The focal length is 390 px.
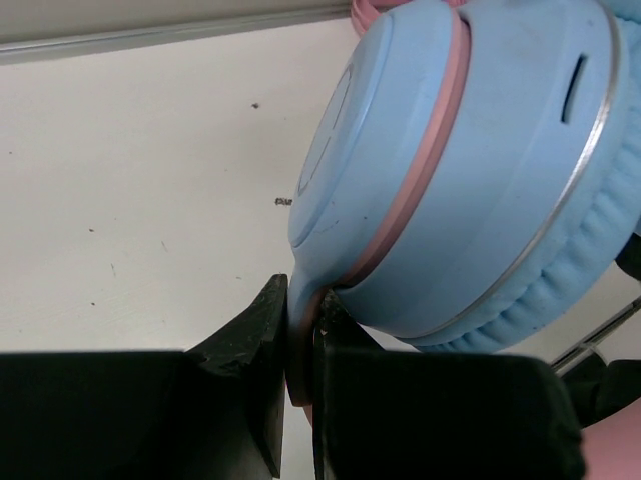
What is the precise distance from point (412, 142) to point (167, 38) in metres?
0.663

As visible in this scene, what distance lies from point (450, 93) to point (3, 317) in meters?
0.516

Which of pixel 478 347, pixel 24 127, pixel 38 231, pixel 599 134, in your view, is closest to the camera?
pixel 599 134

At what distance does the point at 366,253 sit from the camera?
96 mm

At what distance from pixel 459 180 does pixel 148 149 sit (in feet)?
1.766

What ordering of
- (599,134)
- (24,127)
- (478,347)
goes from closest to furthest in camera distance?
1. (599,134)
2. (478,347)
3. (24,127)

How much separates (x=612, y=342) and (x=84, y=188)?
82.5 centimetres

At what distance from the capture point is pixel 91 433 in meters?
0.030

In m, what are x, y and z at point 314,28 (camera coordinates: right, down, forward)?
(-0.010, -0.389, 0.706)

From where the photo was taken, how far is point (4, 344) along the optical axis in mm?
415

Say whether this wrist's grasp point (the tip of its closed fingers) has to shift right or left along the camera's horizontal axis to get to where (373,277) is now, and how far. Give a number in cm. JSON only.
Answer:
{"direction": "right", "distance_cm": 1.9}

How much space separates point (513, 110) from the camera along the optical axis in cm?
8.0

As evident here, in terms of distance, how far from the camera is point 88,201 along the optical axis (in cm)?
49.0

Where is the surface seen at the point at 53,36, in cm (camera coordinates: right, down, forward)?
(-38.6, -30.0, 56.3)

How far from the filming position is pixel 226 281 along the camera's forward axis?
0.505 m

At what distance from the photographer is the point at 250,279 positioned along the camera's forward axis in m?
0.515

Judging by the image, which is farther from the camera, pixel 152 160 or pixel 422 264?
pixel 152 160

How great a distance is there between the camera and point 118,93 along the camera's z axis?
55.4 cm

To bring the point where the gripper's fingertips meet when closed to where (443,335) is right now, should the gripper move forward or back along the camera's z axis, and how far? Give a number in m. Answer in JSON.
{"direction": "back", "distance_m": 0.046}

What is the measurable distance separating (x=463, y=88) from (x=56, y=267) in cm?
50.6

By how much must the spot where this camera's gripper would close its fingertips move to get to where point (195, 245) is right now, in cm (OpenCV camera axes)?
(-15.6, -1.4, 36.0)

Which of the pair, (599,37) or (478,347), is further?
(478,347)

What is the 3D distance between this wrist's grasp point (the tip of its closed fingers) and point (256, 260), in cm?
38.5

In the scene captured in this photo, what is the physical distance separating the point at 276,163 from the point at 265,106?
10.3cm

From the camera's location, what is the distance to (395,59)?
9.0 cm

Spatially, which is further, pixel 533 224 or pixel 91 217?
pixel 91 217

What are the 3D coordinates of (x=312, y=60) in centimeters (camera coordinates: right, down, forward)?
(-1.3, -31.7, 67.7)
